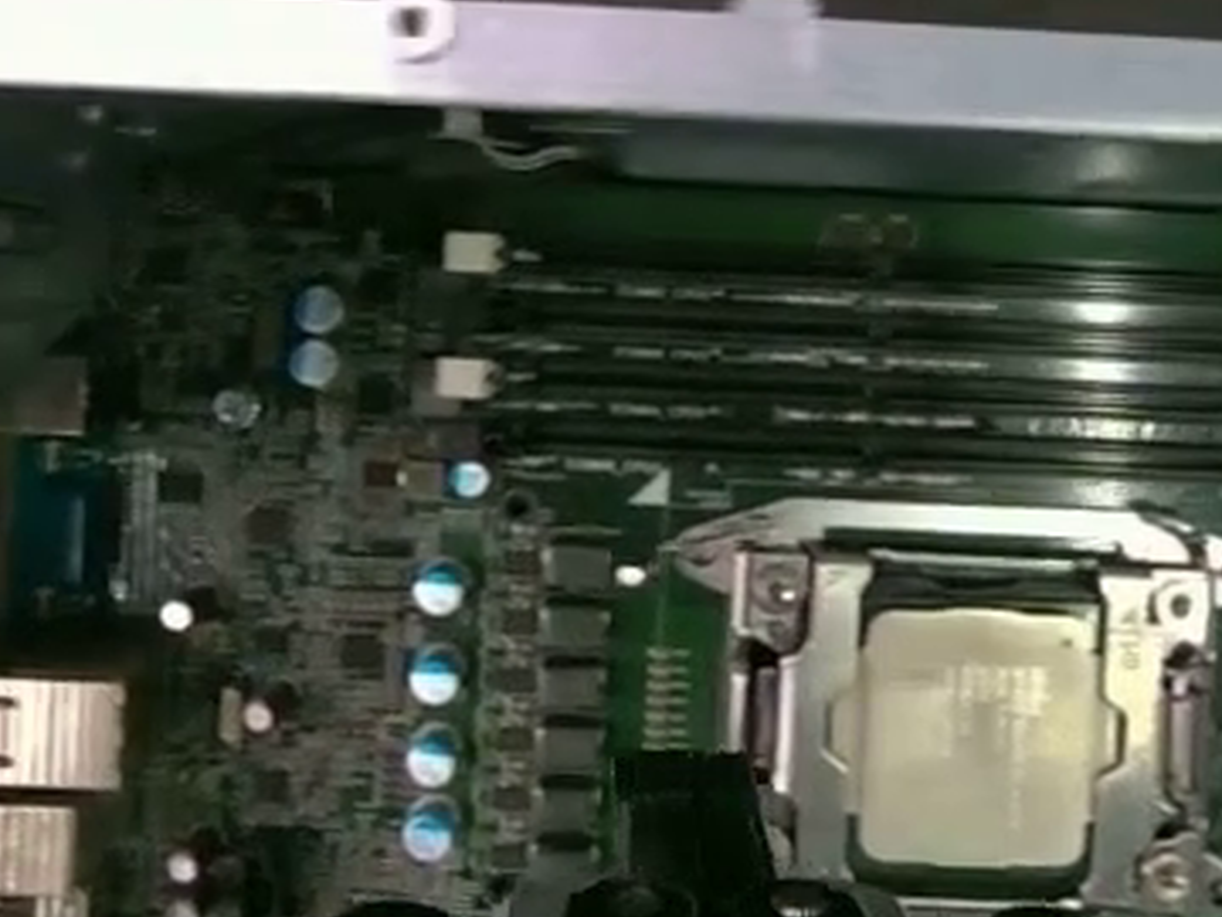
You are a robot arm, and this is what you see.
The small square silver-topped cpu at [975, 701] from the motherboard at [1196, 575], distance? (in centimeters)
4.4
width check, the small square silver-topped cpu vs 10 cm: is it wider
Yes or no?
No.
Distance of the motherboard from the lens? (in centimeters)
23.0
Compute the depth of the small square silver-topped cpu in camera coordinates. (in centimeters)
22.6
